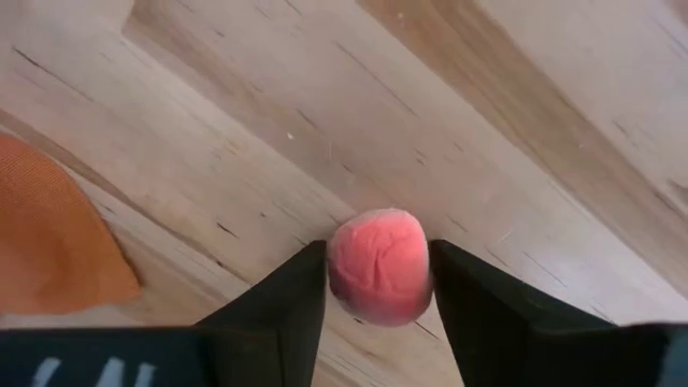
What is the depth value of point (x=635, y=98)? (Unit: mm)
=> About 90mm.
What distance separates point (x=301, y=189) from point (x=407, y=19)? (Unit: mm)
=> About 55mm.
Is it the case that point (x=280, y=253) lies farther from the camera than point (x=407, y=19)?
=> Yes.
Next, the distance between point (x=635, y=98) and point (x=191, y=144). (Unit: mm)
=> About 122mm.
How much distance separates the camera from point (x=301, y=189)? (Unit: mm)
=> About 106mm.
